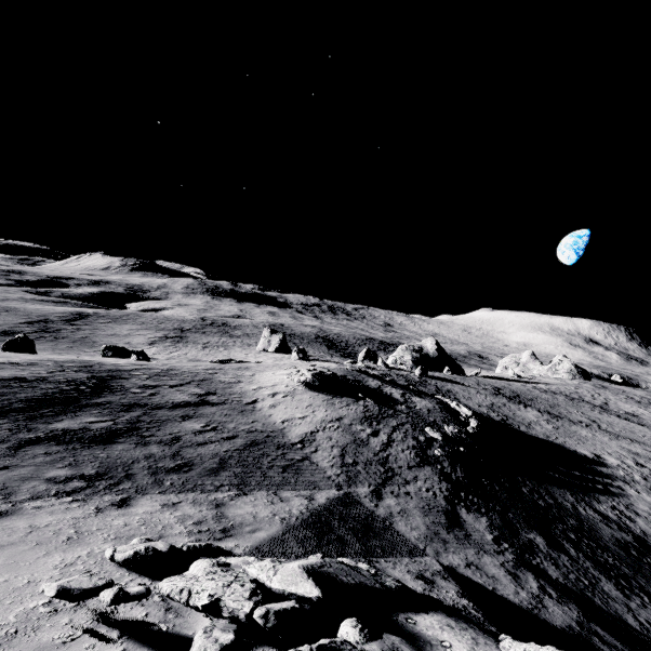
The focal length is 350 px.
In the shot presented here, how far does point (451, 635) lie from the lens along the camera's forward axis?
3.53m

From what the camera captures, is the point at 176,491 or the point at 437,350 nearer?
the point at 176,491

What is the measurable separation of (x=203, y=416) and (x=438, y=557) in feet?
35.3

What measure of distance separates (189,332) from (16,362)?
5740 centimetres

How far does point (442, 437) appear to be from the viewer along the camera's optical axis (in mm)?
19274

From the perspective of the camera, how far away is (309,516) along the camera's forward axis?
8.89 metres

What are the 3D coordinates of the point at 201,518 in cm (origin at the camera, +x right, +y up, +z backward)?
(-272, -424, -741)

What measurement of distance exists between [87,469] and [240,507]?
4179 mm

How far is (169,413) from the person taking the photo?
1483cm

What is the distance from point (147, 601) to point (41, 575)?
1.47m

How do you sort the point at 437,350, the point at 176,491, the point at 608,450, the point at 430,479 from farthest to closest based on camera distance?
1. the point at 437,350
2. the point at 608,450
3. the point at 430,479
4. the point at 176,491

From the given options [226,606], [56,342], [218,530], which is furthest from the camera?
[56,342]

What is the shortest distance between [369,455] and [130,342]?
176 ft

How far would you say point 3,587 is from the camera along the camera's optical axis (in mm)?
4003

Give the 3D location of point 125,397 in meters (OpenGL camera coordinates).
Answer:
(-9.10, -3.32, -15.48)

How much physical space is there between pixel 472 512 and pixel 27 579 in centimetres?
1374

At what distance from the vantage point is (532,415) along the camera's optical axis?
118 ft

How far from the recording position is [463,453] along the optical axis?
19.1m

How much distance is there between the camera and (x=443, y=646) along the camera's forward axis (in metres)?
3.43

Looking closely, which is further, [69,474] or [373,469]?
[373,469]

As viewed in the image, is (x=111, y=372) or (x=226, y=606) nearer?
(x=226, y=606)

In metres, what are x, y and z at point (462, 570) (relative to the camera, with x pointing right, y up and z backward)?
(3.58, -6.45, -9.03)

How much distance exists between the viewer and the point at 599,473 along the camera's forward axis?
23.0m
